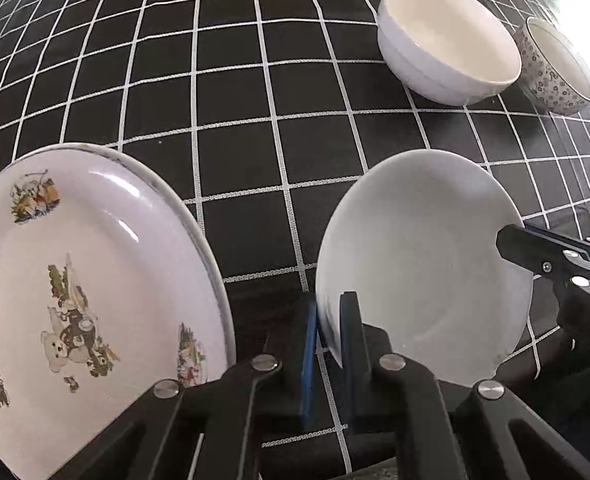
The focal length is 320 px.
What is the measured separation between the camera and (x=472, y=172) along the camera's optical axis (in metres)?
0.14

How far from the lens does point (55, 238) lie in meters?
0.13

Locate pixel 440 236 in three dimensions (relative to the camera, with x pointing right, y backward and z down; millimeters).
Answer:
(77, -158, -1)

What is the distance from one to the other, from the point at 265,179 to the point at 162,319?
0.317 ft

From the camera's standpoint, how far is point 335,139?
7.57 inches

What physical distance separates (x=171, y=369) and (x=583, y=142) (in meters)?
0.43

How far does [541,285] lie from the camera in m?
0.19

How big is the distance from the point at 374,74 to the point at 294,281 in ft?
0.52

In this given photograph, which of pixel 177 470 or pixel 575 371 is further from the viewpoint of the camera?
pixel 575 371

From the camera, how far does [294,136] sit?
0.19 meters

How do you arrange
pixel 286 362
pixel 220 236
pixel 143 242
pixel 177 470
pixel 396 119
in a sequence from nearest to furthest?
pixel 177 470
pixel 286 362
pixel 143 242
pixel 220 236
pixel 396 119

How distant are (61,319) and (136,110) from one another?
5.47 inches

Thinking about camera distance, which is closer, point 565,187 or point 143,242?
point 143,242

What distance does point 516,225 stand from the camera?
0.465 feet

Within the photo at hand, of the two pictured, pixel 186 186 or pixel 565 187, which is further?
pixel 565 187

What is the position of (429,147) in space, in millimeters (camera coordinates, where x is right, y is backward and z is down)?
(92, -199, -63)

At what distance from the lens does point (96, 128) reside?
0.579ft

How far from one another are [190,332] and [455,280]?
5.67 inches

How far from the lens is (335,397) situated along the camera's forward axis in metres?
0.16

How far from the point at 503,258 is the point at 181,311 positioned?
6.72 inches

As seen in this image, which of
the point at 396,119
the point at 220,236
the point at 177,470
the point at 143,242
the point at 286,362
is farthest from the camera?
the point at 396,119

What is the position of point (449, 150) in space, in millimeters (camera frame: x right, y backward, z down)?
(108, -201, -63)

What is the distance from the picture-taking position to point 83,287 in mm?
147
